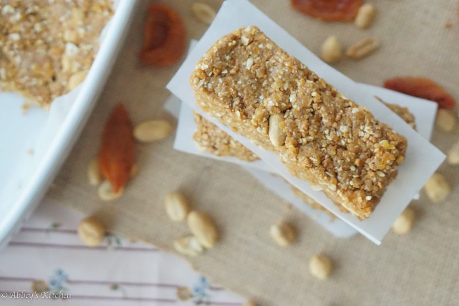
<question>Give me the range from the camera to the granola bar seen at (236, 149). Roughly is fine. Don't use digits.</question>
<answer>fourteen inches</answer>
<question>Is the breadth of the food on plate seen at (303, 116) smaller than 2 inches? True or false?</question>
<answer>true</answer>
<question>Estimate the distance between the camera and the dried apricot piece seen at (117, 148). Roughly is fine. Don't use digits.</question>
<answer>fifteen inches</answer>
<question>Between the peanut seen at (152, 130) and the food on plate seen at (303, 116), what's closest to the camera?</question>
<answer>the food on plate</answer>
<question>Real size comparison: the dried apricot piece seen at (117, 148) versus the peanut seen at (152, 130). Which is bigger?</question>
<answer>the dried apricot piece</answer>
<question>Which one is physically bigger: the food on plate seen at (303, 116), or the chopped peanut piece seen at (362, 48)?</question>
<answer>the food on plate</answer>
